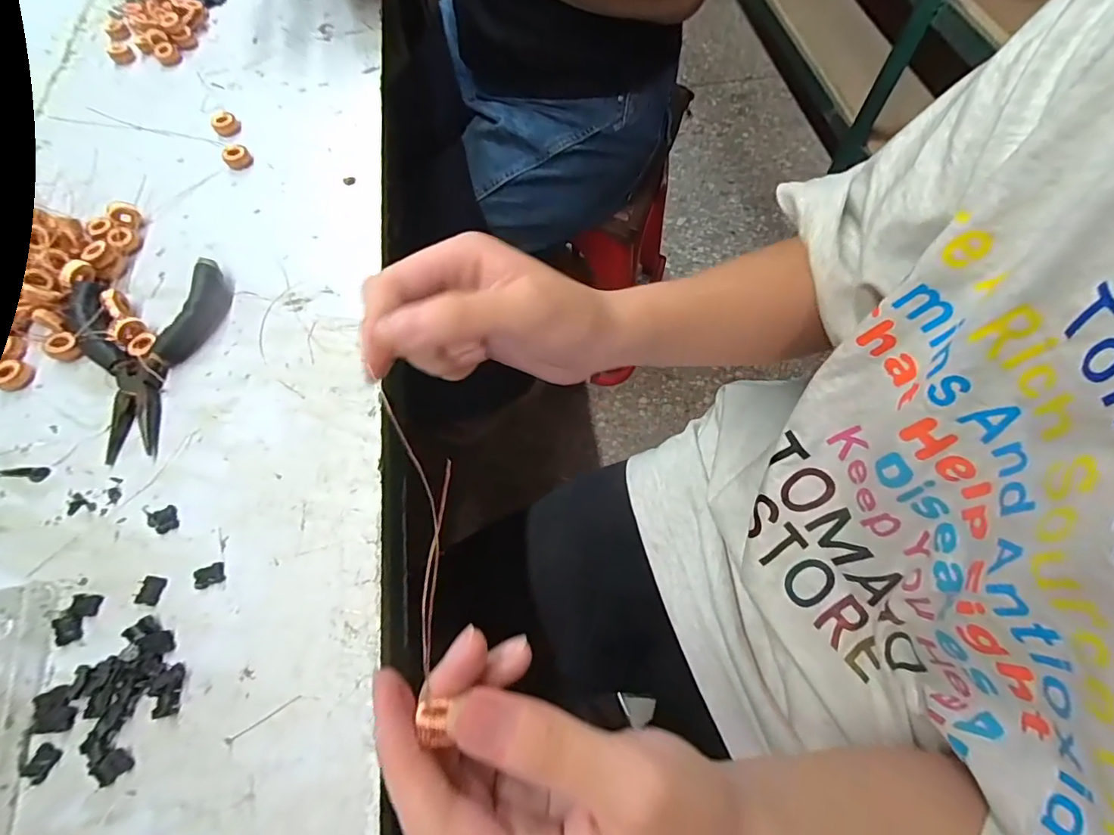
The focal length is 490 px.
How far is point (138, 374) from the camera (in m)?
0.28
